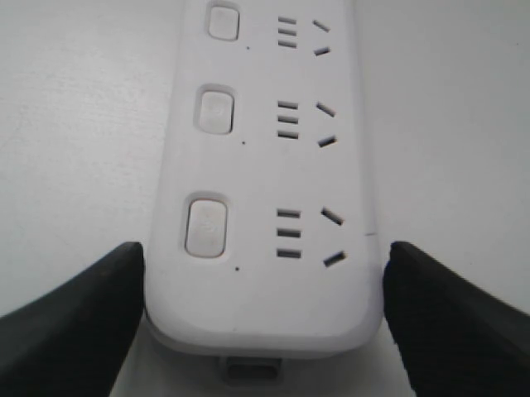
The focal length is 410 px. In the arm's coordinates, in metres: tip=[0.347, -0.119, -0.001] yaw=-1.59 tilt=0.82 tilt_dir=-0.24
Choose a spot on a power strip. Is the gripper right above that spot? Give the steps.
Power strip: at (266, 306)
Going straight down, the gripper lands at: (269, 288)
Offset right in the image ≈ -0.003 m
Offset up in the image ≈ -0.006 m
Image right, in the arm's axes = (cos(yaw), sin(yaw)) = (cos(-1.59), sin(-1.59)) = (-0.019, -1.000)
Image up, in the arm's axes = (-sin(yaw), cos(yaw)) = (1.000, -0.019)
Move = offset right × image right + offset up × image up = -0.003 × (-0.019, -1.000) + (-0.006) × (1.000, -0.019) = (-0.006, 0.003) m
Target = tip + move = (0.347, -0.119) + (-0.006, 0.003) = (0.341, -0.116) m
Distance to move = √((-0.006)² + 0.003²) = 0.007 m
Lined up (within 0.02 m)? 0.007 < 0.02, so yes
